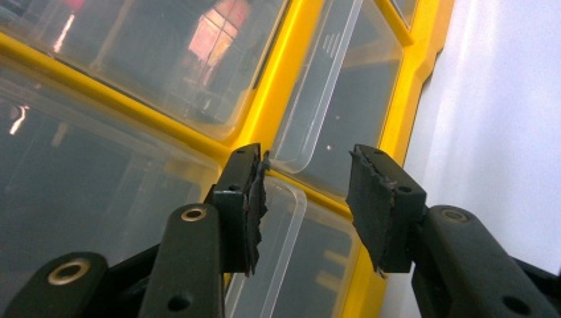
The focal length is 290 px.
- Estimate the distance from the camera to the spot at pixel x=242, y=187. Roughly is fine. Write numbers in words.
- seventy-five millimetres
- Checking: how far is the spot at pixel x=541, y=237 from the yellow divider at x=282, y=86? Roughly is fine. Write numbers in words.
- one hundred thirty-four millimetres
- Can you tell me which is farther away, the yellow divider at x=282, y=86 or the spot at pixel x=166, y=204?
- the yellow divider at x=282, y=86
